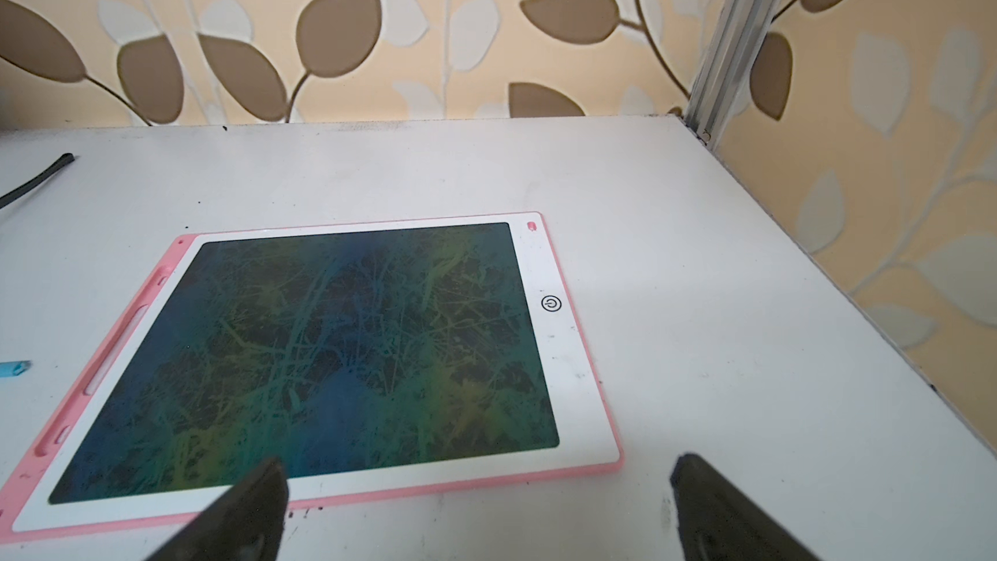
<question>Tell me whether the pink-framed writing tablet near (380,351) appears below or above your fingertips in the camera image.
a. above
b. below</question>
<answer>a</answer>
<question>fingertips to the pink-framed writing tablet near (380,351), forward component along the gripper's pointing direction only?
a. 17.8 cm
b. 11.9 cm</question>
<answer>b</answer>
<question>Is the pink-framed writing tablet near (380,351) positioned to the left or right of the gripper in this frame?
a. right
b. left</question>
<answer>b</answer>
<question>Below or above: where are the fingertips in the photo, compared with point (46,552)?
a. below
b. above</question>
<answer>b</answer>
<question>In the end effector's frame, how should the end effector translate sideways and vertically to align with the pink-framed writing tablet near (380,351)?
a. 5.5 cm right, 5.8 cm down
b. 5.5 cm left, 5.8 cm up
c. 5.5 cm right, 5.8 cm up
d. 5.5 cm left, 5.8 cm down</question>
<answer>d</answer>
